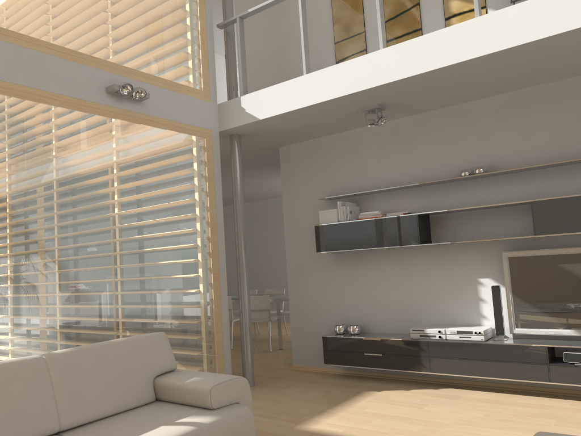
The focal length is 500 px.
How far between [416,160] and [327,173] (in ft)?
3.57

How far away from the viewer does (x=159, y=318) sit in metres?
4.49

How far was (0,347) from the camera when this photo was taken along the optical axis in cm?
342

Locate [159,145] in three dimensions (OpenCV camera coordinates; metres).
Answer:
(-1.22, -0.68, 4.69)

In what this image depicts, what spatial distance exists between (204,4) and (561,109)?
3.68 meters

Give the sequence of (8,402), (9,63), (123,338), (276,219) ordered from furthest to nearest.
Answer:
(276,219), (9,63), (123,338), (8,402)

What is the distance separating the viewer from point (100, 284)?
406cm

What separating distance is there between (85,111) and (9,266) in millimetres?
1377

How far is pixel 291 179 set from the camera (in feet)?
20.1

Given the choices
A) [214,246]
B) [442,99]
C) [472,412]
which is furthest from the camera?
[214,246]

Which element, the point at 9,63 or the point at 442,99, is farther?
the point at 442,99

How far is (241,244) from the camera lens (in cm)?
539

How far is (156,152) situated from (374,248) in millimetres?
2328

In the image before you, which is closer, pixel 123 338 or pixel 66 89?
pixel 123 338

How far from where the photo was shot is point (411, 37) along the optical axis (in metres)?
5.23

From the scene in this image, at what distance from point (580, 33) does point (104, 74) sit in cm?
367

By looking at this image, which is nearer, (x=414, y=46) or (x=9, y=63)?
(x=9, y=63)

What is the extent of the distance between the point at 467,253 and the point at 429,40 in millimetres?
2031

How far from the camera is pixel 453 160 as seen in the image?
4939 millimetres

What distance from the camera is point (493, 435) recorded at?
11.4ft

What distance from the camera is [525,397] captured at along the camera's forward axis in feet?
14.0

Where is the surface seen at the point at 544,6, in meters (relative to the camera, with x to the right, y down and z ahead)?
(1.76, -1.46, 3.48)

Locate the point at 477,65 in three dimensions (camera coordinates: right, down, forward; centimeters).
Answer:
(145, -119, 391)
